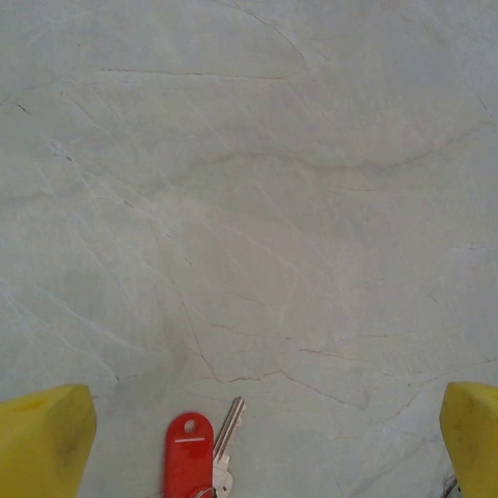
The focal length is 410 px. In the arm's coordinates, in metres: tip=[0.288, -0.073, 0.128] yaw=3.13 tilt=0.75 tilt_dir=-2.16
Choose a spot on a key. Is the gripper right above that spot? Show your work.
Key: at (190, 459)
Where the gripper would land: (158, 359)
Offset right in the picture ≈ 0.015 m
Offset up in the picture ≈ -0.045 m
Picture right, in the arm's axes = (cos(yaw), sin(yaw)) = (cos(3.13), sin(3.13)) = (-1.000, 0.012)
Picture up, in the arm's axes = (-sin(yaw), cos(yaw)) = (-0.012, -1.000)
Move = offset right × picture right + offset up × picture up = 0.015 × (-1.000, 0.012) + (-0.045) × (-0.012, -1.000) = (-0.014, 0.045) m
Target = tip + move = (0.288, -0.073) + (-0.014, 0.045) = (0.274, -0.028) m
Distance to move = √((-0.014)² + 0.045²) = 0.047 m
Lined up (within 0.02 m)? 0.047 ≥ 0.02, so no
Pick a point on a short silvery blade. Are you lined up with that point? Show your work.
Short silvery blade: at (229, 422)
Where the gripper would land: (158, 359)
Offset right in the picture ≈ 0.036 m
Offset up in the picture ≈ -0.033 m
Picture right, in the arm's axes = (cos(yaw), sin(yaw)) = (cos(3.13), sin(3.13)) = (-1.000, 0.012)
Picture up, in the arm's axes = (-sin(yaw), cos(yaw)) = (-0.012, -1.000)
Move = offset right × picture right + offset up × picture up = 0.036 × (-1.000, 0.012) + (-0.033) × (-0.012, -1.000) = (-0.036, 0.033) m
Target = tip + move = (0.288, -0.073) + (-0.036, 0.033) = (0.252, -0.040) m
Distance to move = √((-0.036)² + 0.033²) = 0.049 m
Lined up (within 0.02 m)? 0.049 ≥ 0.02, so no
